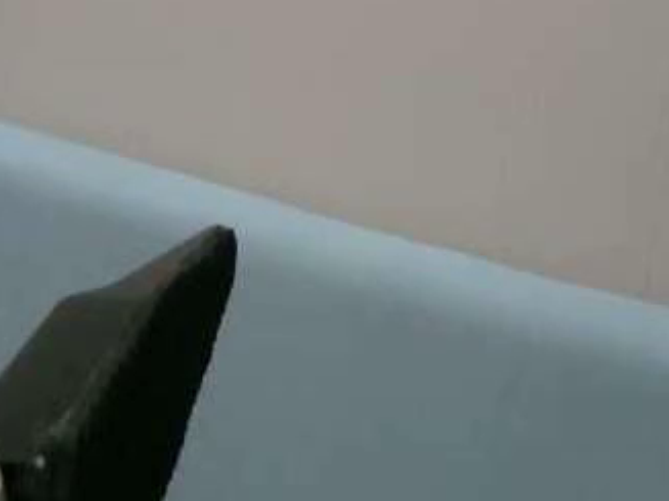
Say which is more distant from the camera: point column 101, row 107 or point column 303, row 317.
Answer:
The farther one is point column 101, row 107.
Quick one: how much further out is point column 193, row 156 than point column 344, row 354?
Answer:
Around 19cm deeper.
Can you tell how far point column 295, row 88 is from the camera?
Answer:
Roughly 89cm.
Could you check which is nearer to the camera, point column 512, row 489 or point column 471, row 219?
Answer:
Point column 512, row 489, it seems.
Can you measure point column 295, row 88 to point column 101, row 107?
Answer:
My estimate is 30cm.
